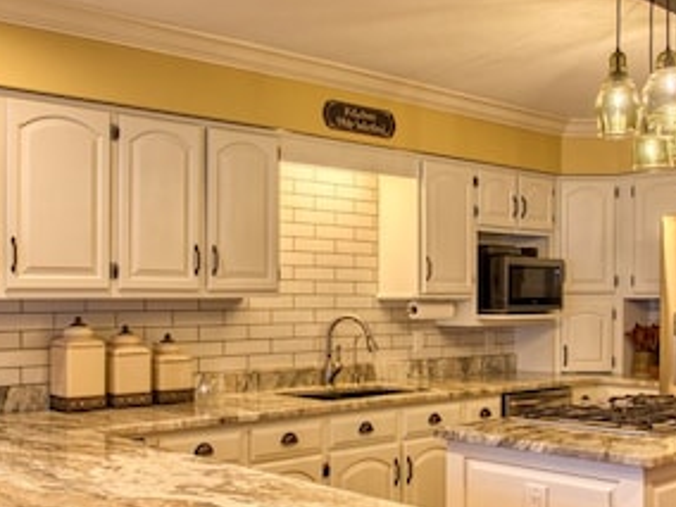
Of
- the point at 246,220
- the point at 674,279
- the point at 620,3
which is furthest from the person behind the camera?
the point at 674,279

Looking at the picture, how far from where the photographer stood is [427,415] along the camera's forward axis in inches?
174

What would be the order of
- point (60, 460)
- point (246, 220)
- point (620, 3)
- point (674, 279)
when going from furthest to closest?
point (674, 279) → point (246, 220) → point (620, 3) → point (60, 460)

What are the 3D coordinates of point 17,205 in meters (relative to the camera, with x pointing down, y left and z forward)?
(-0.17, 1.16, 3.42)

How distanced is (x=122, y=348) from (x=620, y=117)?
6.96 feet

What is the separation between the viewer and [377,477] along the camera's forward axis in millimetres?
4143

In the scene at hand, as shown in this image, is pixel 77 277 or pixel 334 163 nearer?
pixel 77 277

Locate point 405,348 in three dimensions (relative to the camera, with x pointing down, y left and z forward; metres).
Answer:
(0.53, -0.38, 5.16)

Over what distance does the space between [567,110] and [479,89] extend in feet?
2.62

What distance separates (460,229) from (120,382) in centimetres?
214

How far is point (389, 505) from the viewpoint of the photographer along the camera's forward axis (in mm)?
1984

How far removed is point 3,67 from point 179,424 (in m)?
1.43

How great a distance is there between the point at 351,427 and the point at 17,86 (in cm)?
192

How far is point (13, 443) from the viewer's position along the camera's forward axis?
2869 millimetres

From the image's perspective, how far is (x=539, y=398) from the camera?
5.10 meters

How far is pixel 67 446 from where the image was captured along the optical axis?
2829mm

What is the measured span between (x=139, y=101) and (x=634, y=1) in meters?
1.92

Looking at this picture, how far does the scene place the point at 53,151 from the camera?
3.52 m

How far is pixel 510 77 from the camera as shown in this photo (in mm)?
4658

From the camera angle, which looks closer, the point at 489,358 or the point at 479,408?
the point at 479,408

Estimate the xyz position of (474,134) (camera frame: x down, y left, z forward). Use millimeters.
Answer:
(-648, -756, 5199)

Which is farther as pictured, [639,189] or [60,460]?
[639,189]

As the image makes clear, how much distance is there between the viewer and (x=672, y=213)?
537 cm
